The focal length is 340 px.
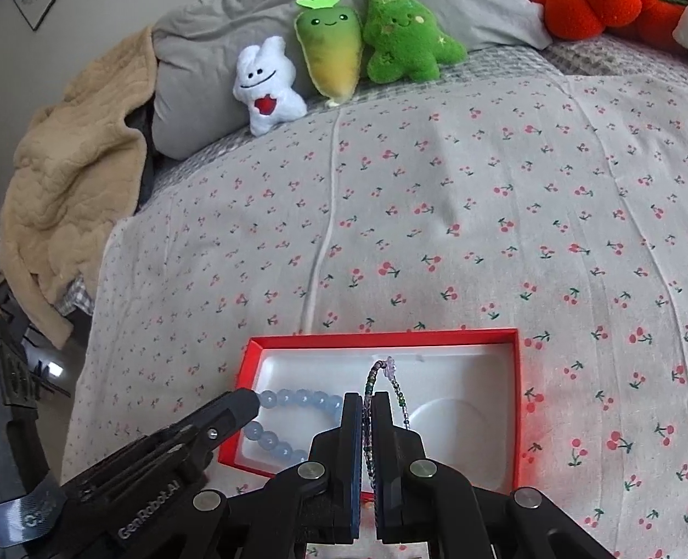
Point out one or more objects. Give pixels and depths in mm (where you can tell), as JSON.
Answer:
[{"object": "blue bracelet", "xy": [295, 400]}, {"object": "beige blanket", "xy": [65, 177]}, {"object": "box", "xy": [377, 340], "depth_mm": 201}, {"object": "thin multicoloured bead bracelet", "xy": [401, 392]}]

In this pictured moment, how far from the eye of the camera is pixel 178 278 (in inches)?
17.39

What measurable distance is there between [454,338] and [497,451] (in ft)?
0.222

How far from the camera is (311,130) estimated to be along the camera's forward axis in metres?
0.437

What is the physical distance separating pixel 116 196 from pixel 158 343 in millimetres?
589

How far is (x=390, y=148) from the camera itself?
0.357 meters

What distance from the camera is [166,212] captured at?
0.522 metres

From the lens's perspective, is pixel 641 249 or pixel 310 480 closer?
pixel 310 480

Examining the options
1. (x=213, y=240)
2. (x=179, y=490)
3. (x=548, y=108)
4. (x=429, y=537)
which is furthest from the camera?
(x=213, y=240)

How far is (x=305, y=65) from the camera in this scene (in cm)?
53.1

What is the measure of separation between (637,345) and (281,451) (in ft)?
0.822

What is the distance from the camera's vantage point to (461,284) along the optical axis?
243 millimetres

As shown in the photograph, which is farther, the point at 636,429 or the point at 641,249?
the point at 641,249

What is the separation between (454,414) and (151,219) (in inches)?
23.45

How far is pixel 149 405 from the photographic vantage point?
31.9 centimetres

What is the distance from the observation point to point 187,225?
482 millimetres

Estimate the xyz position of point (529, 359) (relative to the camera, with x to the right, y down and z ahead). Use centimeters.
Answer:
(12.4, 5.1, 19.7)

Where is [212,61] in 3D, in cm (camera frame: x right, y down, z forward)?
(-29.6, -48.7, 59.0)
